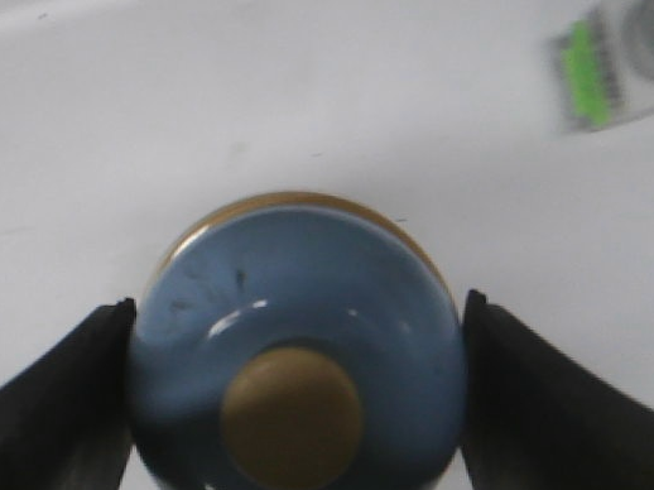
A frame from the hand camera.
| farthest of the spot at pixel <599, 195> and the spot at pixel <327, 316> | The spot at pixel <599, 195> |
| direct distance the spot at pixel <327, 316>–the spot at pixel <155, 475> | 3.7 cm |
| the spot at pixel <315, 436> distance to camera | 8.8 cm |
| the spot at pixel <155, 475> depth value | 9.6 cm |
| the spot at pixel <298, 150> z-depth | 22.5 cm |
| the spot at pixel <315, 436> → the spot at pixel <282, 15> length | 17.8 cm |
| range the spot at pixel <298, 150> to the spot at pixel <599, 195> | 11.0 cm |
